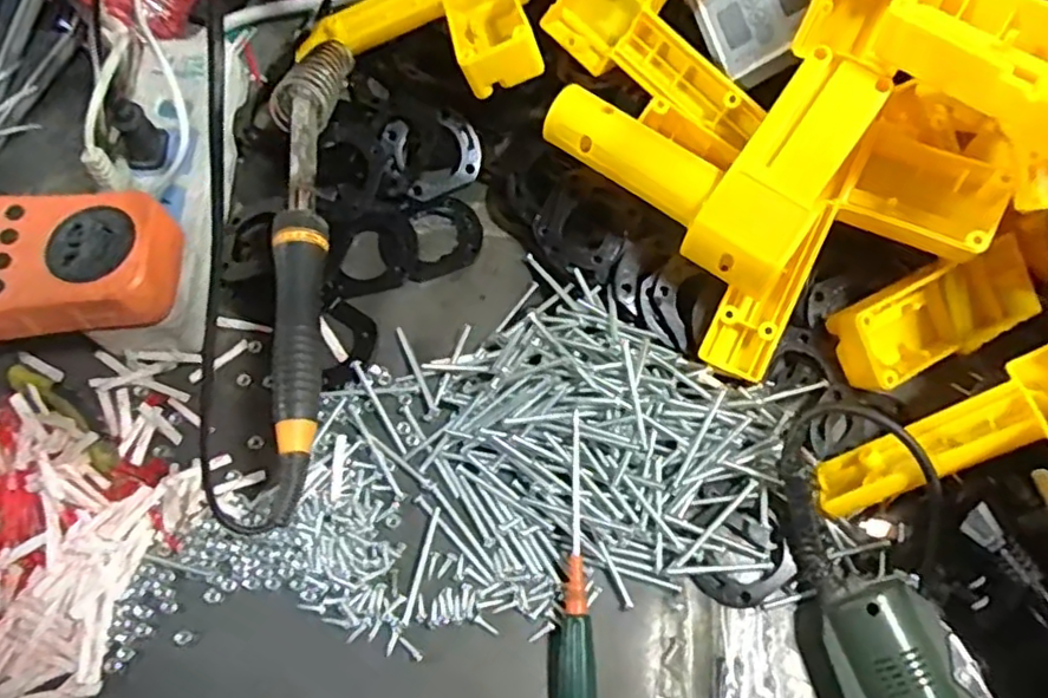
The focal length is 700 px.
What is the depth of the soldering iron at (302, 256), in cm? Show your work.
Edges: (315, 47), (268, 530)
Actual size parallel to the image plane ≈ 24.0 cm
Size in pixels = sqrt((315 - 268)^2 + (530 - 47)^2) = 485 px
Distance = focal length * actual size / size in pixels = 700 * 24.0 / 485 = 34.6 cm
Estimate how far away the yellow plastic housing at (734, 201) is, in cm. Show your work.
Edges: (544, 118), (875, 118)
Actual size parallel to the image plane ≈ 17.3 cm
Size in pixels = 875 - 544 = 331 px
Distance = focal length * actual size / size in pixels = 700 * 17.3 / 331 = 36.6 cm
